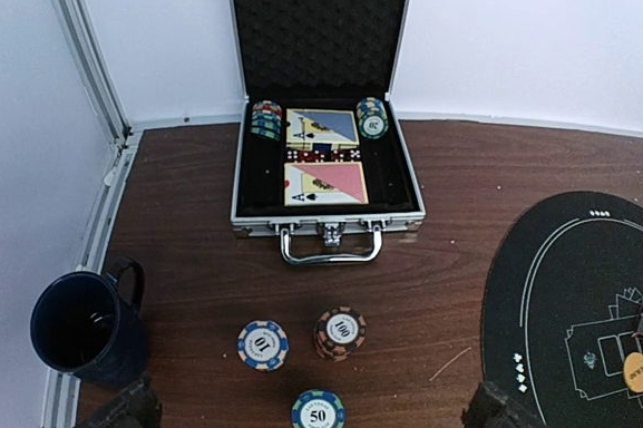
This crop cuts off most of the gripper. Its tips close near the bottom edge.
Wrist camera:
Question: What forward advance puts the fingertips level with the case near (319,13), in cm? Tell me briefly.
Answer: 39.0 cm or so.

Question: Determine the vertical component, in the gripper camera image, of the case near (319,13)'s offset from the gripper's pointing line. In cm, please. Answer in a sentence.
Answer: It's 13.7 cm up.

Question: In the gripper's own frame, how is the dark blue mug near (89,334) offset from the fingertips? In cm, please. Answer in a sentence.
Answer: The fingertips will meet the dark blue mug near (89,334) after a gripper-frame move of 22.3 cm left, 15.6 cm down and 17.8 cm forward.

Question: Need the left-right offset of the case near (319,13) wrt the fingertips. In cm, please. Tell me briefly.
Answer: 0.8 cm right to line up with the case near (319,13).

